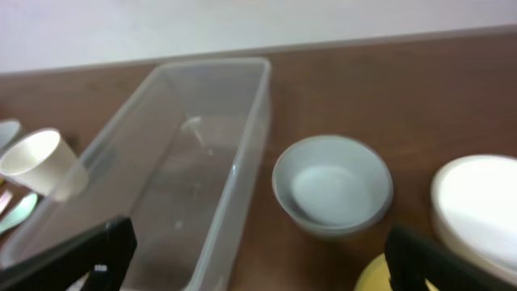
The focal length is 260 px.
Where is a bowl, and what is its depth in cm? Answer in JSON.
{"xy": [333, 184], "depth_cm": 32.0}
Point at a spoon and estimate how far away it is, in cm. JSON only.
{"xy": [17, 215], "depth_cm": 38.4}
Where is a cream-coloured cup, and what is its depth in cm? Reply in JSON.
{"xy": [38, 158], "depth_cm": 36.0}
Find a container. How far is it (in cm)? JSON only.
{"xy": [171, 158], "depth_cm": 40.6}
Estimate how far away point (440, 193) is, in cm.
28.2
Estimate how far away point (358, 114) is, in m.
0.397
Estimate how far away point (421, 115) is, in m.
0.370
